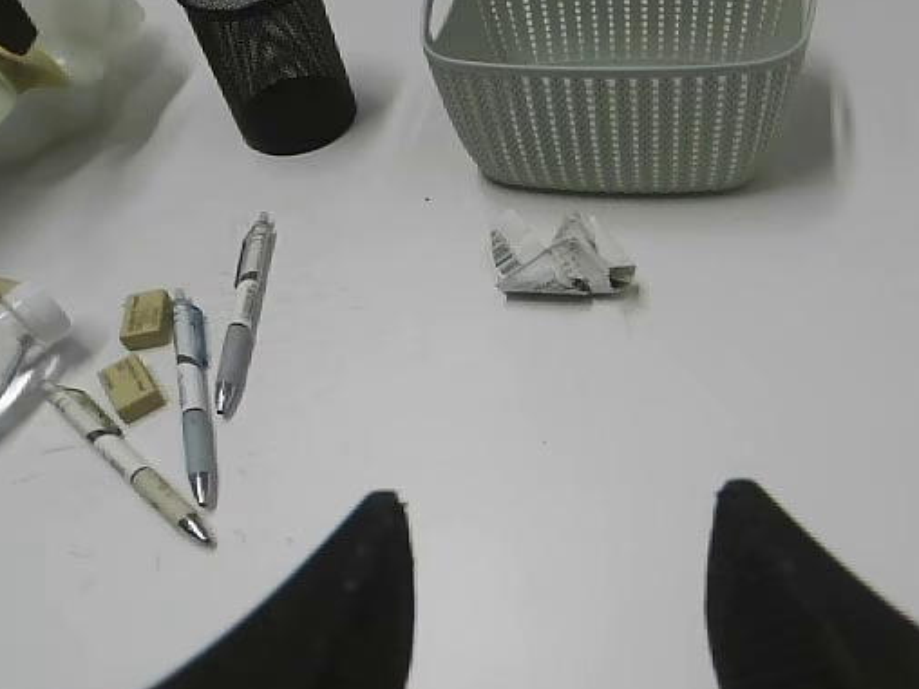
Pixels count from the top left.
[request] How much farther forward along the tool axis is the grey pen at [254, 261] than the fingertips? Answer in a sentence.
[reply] Only counting the approach direction, the grey pen at [254, 261] is forward of the fingertip plane by 15.1 in.
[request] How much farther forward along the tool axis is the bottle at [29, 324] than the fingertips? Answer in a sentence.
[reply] Only counting the approach direction, the bottle at [29, 324] is forward of the fingertip plane by 12.9 in.
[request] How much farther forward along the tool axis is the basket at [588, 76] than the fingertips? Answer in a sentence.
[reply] Only counting the approach direction, the basket at [588, 76] is forward of the fingertip plane by 14.2 in.
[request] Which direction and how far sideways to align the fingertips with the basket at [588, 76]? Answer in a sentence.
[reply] Seen from the wrist camera, the basket at [588, 76] is offset from the fingertips by 0.8 in to the right.
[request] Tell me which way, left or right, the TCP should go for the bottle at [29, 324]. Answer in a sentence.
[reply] Horizontally, the bottle at [29, 324] is offset from the gripper to the left.
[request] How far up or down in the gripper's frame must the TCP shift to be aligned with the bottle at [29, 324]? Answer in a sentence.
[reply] The up/down offset of the bottle at [29, 324] from the tool axis, in the gripper's frame, is 3.8 in down.
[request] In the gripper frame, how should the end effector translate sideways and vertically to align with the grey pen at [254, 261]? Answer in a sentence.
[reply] The in-plane displacement from the gripper axis to the grey pen at [254, 261] amounts to 6.5 in to the left and 3.2 in down.
